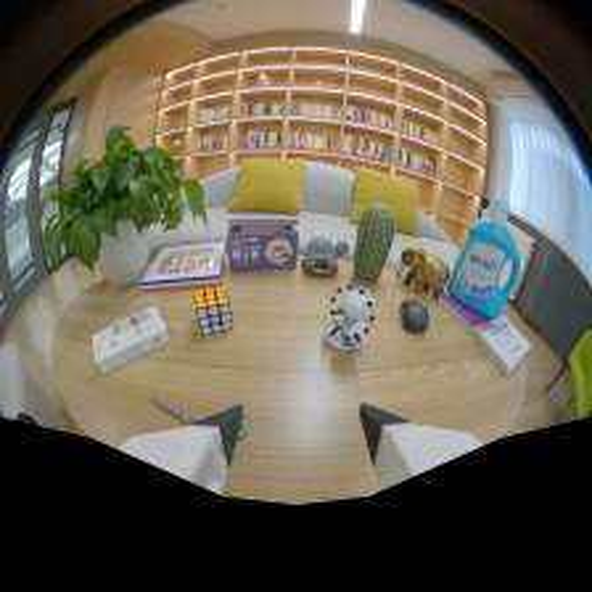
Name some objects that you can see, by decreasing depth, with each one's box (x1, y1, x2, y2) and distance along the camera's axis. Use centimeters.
yellow pillow: [227, 159, 307, 214]; 118.0 cm
yellow pillow: [349, 169, 420, 235]; 114.6 cm
book: [140, 243, 225, 291]; 51.1 cm
purple box: [227, 219, 299, 272]; 50.9 cm
gold elephant figurine: [402, 248, 449, 301]; 47.1 cm
green cactus: [354, 204, 396, 283]; 45.5 cm
blue detergent bottle: [449, 198, 521, 320]; 41.1 cm
black computer mouse: [399, 299, 428, 333]; 38.7 cm
white figurine: [325, 285, 375, 354]; 34.0 cm
rubik's cube: [196, 285, 233, 336]; 33.7 cm
white box: [92, 307, 169, 373]; 28.3 cm
green-handled scissors: [151, 394, 248, 441]; 22.8 cm

